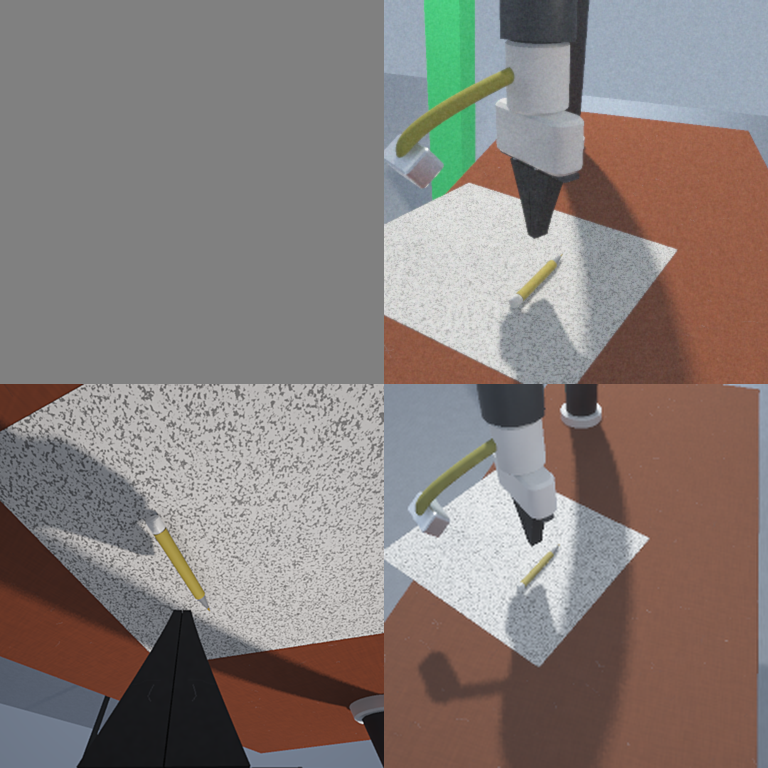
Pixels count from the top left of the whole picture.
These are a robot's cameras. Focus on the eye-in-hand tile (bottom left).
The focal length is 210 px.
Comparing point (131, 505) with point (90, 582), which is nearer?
point (131, 505)

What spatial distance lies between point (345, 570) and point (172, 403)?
18.1 cm

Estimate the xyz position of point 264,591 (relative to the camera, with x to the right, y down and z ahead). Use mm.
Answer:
(71, 15, 200)

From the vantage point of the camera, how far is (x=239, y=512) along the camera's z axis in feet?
0.50

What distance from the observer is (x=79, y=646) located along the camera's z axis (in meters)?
0.29

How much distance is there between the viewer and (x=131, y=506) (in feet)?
0.51

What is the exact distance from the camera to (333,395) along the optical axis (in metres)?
0.10

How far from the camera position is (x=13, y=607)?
9.77 inches

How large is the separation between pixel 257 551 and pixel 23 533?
0.19 metres

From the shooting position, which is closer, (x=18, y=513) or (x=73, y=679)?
(x=18, y=513)

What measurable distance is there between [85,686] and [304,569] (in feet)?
1.32

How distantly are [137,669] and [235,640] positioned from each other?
0.17 m

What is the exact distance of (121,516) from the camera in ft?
0.53

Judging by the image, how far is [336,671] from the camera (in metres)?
0.29

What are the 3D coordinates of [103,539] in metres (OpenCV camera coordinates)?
(-0.071, -0.030, 0.178)

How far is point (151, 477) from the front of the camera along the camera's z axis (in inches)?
5.59
